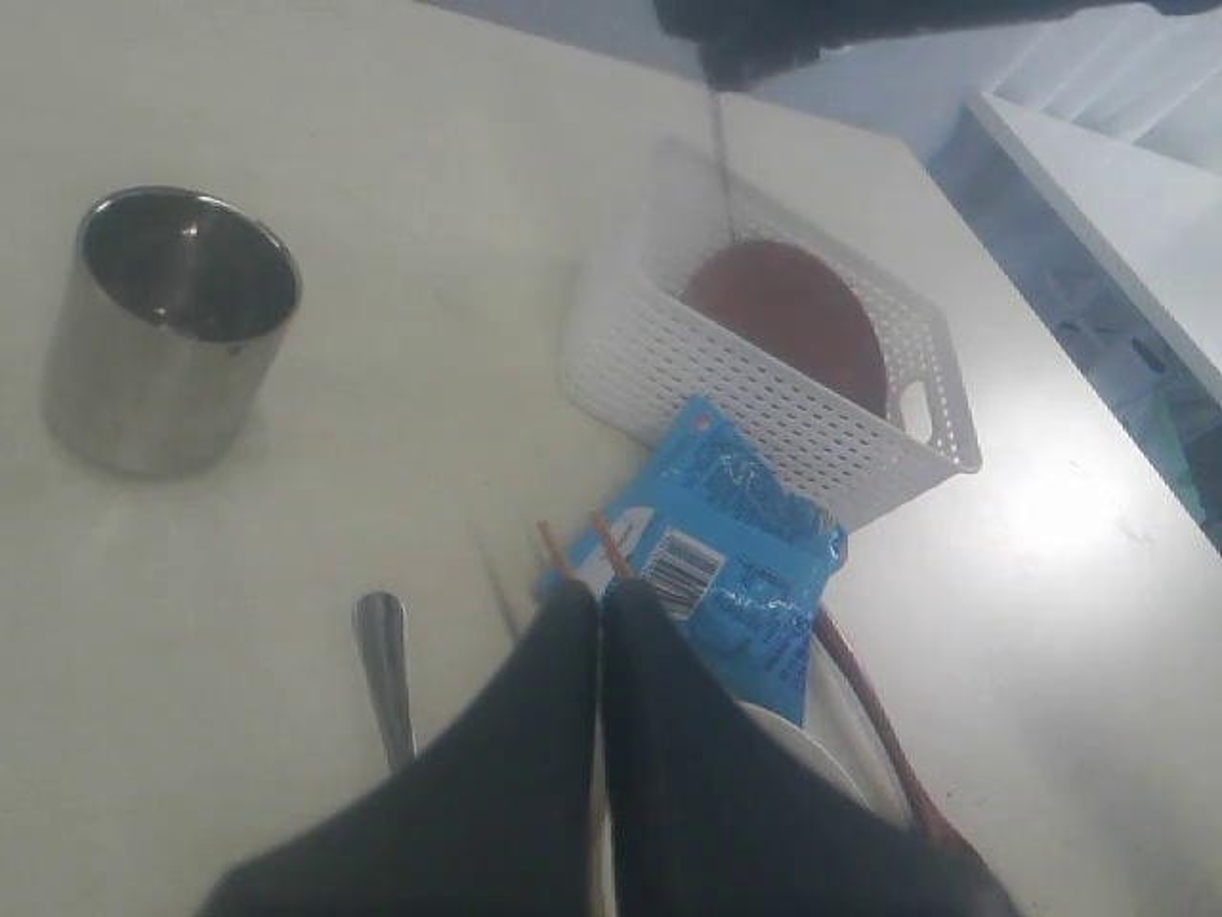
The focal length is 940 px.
Physically, the cup near 184,291 is about ten centimetres in length.
Of the blue snack packet near 739,554 and the cup near 184,291, the one farther from the camera is the blue snack packet.
Between the brown plate near 760,287 and the basket near 638,352, the one more in the foreground is the basket.
